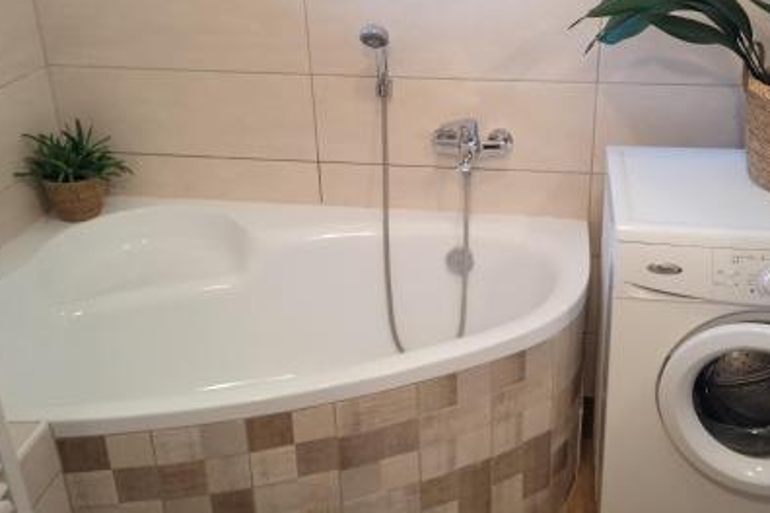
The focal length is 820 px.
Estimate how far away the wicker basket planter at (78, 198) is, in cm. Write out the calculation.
Opposite edges: (41, 187), (108, 184)
Actual span ≈ 17.5 cm
Apparent span = sqrt((108 - 41)^2 + (187 - 184)^2) = 67 px
Distance from the camera = focal length * actual span / apparent span = 820 * 17.5 / 67 = 214.2 cm
